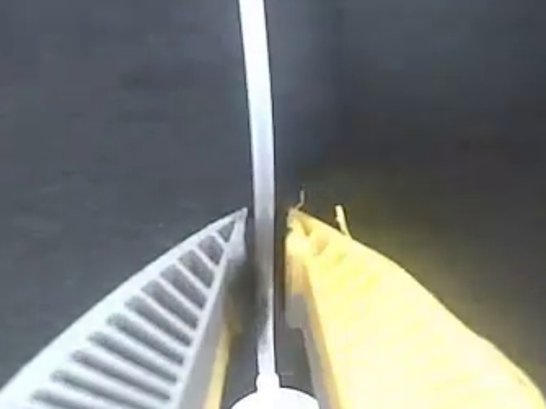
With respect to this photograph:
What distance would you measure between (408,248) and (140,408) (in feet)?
0.242

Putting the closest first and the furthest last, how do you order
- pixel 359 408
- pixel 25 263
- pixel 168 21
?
pixel 359 408, pixel 168 21, pixel 25 263

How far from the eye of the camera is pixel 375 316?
0.105 metres

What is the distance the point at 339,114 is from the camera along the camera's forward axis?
0.138 m

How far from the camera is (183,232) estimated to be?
153mm

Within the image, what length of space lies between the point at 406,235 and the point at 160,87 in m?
0.057

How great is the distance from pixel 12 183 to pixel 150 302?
0.057 metres

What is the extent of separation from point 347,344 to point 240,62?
0.059 m

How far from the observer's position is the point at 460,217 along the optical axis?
147 mm

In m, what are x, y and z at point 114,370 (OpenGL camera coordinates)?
(-0.020, -0.021, -0.099)

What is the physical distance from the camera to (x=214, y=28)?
0.433 ft

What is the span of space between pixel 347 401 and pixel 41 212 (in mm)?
88

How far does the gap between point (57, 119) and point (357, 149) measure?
5.7 cm

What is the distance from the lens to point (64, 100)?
14.2cm

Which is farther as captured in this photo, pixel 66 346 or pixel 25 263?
pixel 25 263

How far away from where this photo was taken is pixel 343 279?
115 mm

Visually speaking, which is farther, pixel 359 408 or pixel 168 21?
pixel 168 21

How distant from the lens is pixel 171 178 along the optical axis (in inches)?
5.82

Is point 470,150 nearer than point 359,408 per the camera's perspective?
No

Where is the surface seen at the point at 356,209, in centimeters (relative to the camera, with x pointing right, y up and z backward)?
(1.7, -0.1, -14.8)

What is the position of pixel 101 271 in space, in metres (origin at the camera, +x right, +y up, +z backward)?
(-0.035, -0.014, -0.160)

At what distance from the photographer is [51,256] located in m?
0.159

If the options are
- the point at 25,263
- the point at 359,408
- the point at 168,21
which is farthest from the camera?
the point at 25,263
